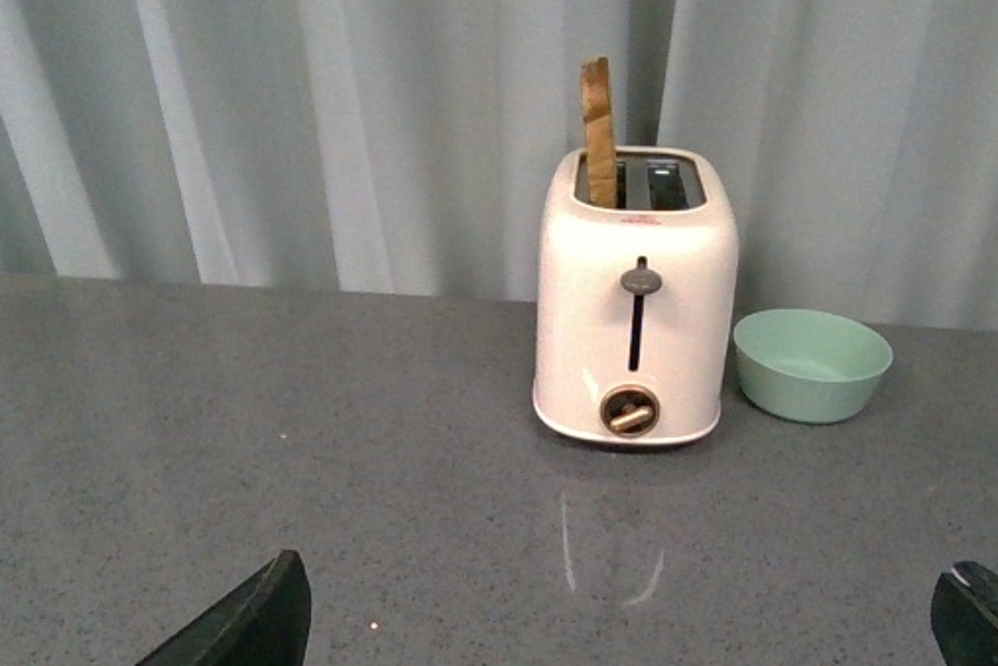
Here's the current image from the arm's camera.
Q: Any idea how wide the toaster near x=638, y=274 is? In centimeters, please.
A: 12.5
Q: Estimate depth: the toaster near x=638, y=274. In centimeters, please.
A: 46.1
